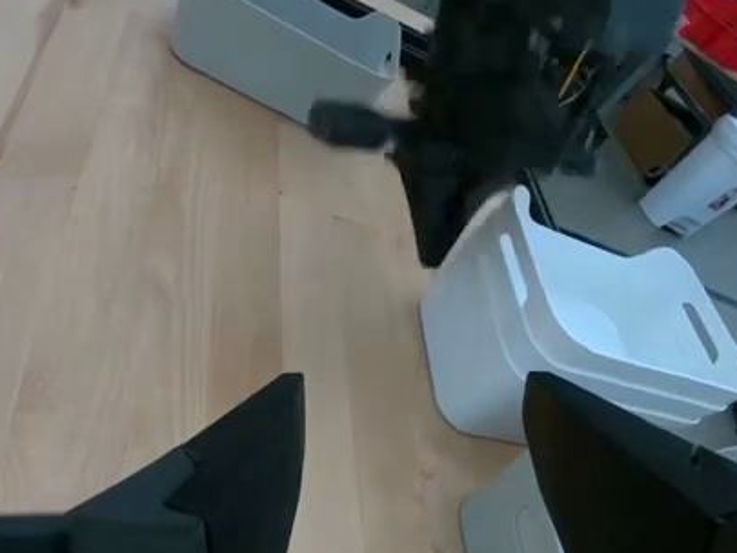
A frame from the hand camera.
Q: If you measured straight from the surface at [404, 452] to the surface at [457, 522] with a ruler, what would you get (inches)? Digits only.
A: 2.1
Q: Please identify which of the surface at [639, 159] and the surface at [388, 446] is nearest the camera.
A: surface at [388, 446]
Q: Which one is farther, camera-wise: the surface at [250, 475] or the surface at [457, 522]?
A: surface at [457, 522]
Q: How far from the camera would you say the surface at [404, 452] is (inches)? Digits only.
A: 14.7
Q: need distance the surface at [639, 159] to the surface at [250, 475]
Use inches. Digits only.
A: 143.7
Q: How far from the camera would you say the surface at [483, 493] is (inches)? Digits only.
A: 13.8
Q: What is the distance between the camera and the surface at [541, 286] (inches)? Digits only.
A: 13.4
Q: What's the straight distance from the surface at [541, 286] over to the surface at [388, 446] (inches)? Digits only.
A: 5.3
